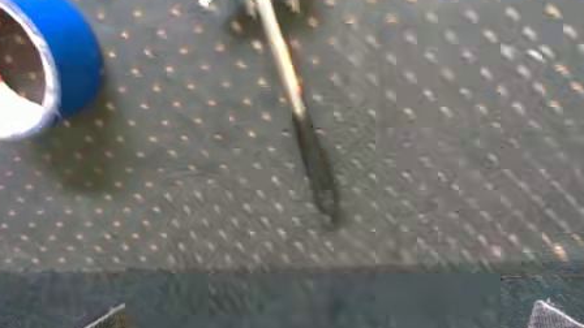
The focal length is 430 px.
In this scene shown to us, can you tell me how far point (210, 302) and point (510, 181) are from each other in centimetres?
25.8

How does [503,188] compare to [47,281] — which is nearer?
[503,188]

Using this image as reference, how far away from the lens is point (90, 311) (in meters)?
0.37

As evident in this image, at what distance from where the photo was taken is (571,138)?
0.910ft

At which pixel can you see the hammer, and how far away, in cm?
(288, 70), 28.6 cm

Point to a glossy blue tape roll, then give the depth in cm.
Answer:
(1, 57), 33.4 cm

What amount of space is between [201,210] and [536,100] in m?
0.27

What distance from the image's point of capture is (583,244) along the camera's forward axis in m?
0.32

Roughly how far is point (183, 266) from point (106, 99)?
0.16 m

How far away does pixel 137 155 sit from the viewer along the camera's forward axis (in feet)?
1.15

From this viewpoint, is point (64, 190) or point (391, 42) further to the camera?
point (64, 190)

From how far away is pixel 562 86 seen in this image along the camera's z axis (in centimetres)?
26.2

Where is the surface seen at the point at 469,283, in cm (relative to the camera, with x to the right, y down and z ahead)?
(14.6, 9.8, 33.5)

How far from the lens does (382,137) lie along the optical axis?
0.988ft

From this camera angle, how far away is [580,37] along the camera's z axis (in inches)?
9.65

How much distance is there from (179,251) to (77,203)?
0.10 meters

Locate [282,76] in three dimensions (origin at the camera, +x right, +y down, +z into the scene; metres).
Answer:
(-0.006, -0.058, 0.288)

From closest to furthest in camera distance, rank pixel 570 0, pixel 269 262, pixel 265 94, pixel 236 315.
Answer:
pixel 570 0, pixel 265 94, pixel 236 315, pixel 269 262

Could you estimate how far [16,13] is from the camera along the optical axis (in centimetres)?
26.9
